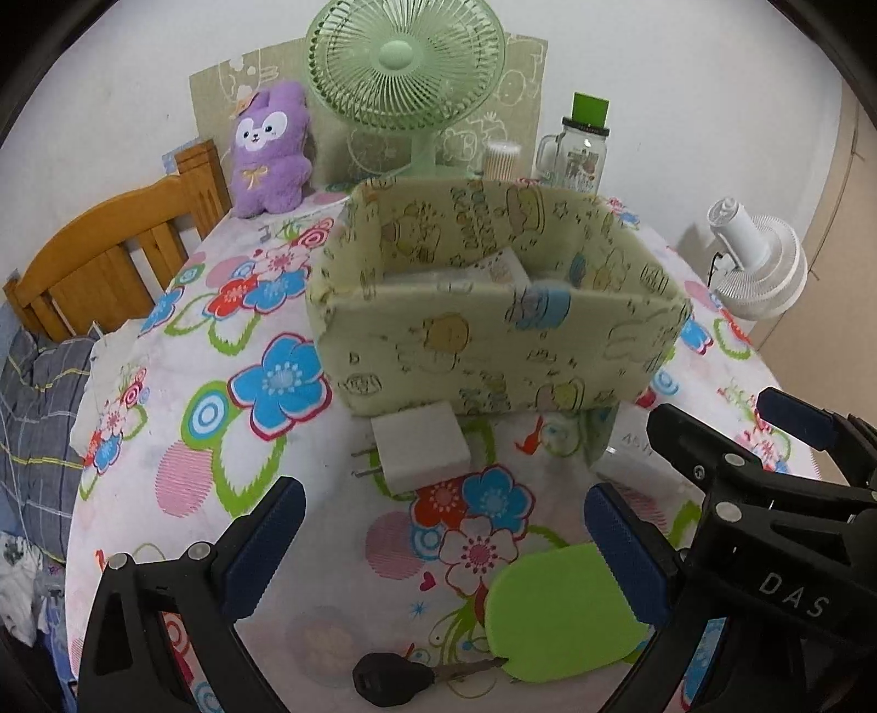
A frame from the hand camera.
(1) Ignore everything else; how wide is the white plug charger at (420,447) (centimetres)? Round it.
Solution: I'd say 5 cm.
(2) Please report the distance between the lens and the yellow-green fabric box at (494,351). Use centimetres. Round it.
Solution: About 16 cm.
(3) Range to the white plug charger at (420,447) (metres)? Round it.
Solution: 0.17 m.
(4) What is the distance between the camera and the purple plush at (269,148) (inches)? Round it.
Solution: The purple plush at (269,148) sits about 14 in away.
